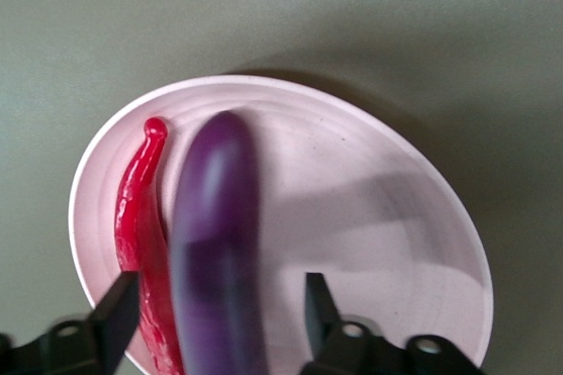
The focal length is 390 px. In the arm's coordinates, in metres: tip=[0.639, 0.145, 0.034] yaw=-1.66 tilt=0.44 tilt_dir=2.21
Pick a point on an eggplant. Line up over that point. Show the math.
Eggplant: at (216, 239)
Where the gripper would land: (222, 288)
Offset right in the image ≈ -0.003 m
Offset up in the image ≈ 0.023 m
Image right, in the arm's axes = (cos(yaw), sin(yaw)) = (cos(-1.66), sin(-1.66)) = (-0.089, -0.996)
Image up, in the arm's axes = (-sin(yaw), cos(yaw)) = (0.996, -0.089)
Move = offset right · image right + offset up · image up = -0.003 · (-0.089, -0.996) + 0.023 · (0.996, -0.089) = (0.023, 0.001) m
Goal = tip + move = (0.639, 0.145) + (0.023, 0.001) = (0.662, 0.146) m
Distance to move = √(0.023² + 0.001²) = 0.023 m
Lined up before moving (within 0.02 m)? 0.023 ≥ 0.02, so no
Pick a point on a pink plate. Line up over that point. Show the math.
Pink plate: at (394, 217)
Where the gripper would land: (222, 288)
Offset right in the image ≈ 0.066 m
Offset up in the image ≈ 0.026 m
Image right, in the arm's axes = (cos(yaw), sin(yaw)) = (cos(-1.66), sin(-1.66)) = (-0.089, -0.996)
Image up, in the arm's axes = (-sin(yaw), cos(yaw)) = (0.996, -0.089)
Move = offset right · image right + offset up · image up = 0.066 · (-0.089, -0.996) + 0.026 · (0.996, -0.089) = (0.020, -0.068) m
Goal = tip + move = (0.639, 0.145) + (0.020, -0.068) = (0.659, 0.077) m
Distance to move = √(0.020² + (-0.068)²) = 0.071 m
Lined up before moving (within 0.02 m)? 0.071 ≥ 0.02, so no
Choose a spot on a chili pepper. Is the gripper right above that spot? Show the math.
Chili pepper: at (141, 217)
Where the gripper would land: (222, 288)
Offset right in the image ≈ -0.050 m
Offset up in the image ≈ 0.015 m
Image right, in the arm's axes = (cos(yaw), sin(yaw)) = (cos(-1.66), sin(-1.66)) = (-0.089, -0.996)
Image up, in the arm's axes = (-sin(yaw), cos(yaw)) = (0.996, -0.089)
Move = offset right · image right + offset up · image up = -0.050 · (-0.089, -0.996) + 0.015 · (0.996, -0.089) = (0.019, 0.048) m
Goal = tip + move = (0.639, 0.145) + (0.019, 0.048) = (0.658, 0.193) m
Distance to move = √(0.019² + 0.048²) = 0.052 m
Lined up (within 0.02 m)? 0.052 ≥ 0.02, so no
